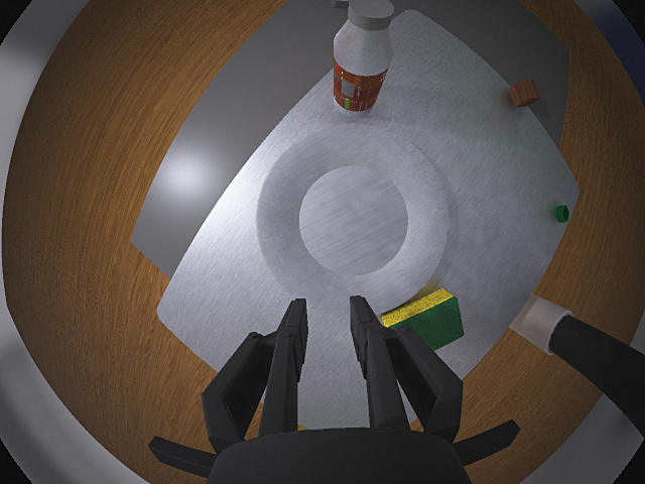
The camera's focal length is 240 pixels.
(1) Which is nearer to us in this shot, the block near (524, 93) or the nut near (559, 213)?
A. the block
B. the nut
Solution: A.
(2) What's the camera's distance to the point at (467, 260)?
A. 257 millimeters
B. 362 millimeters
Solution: A.
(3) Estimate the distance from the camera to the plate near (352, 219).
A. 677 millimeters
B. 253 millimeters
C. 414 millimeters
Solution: B.
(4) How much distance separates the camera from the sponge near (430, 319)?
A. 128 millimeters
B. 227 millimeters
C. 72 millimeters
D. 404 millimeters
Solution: B.
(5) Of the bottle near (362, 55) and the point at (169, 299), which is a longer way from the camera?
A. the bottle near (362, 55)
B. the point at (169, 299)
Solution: B.
